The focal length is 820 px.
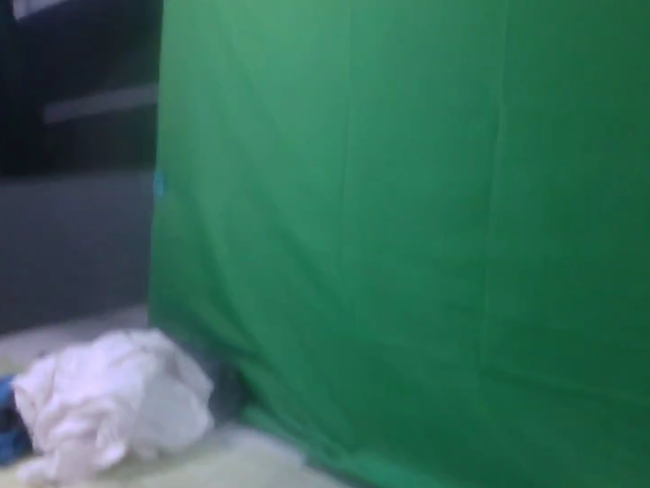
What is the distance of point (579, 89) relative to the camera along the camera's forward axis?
728 millimetres

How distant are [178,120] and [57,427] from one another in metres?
0.398

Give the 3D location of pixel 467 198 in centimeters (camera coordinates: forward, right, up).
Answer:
(81.7, 14.2, 4.7)

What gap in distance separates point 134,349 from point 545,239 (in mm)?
487

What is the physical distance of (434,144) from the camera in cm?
83.4

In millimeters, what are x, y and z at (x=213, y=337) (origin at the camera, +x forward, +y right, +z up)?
(1066, -140, -119)

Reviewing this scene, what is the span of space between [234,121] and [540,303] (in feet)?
1.443

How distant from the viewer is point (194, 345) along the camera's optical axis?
3.511ft

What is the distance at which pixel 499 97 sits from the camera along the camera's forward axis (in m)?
0.781

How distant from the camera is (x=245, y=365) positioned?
3.397ft

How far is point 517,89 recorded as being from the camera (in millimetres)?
769

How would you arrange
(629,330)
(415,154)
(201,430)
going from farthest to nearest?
(201,430), (415,154), (629,330)

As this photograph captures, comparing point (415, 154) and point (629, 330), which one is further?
point (415, 154)

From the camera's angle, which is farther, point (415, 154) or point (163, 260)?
point (163, 260)

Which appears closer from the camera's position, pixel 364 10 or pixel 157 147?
pixel 364 10

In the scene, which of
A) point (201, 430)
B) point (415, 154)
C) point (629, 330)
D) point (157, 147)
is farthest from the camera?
point (157, 147)

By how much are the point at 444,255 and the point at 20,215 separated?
1.193 meters

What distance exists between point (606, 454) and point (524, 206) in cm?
25.1

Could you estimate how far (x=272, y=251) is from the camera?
0.991 m

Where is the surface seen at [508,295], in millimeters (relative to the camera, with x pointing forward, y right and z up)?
(796, 181, -51)

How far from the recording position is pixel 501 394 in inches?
31.93

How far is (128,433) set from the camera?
2.887 feet

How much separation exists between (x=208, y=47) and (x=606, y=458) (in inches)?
25.81
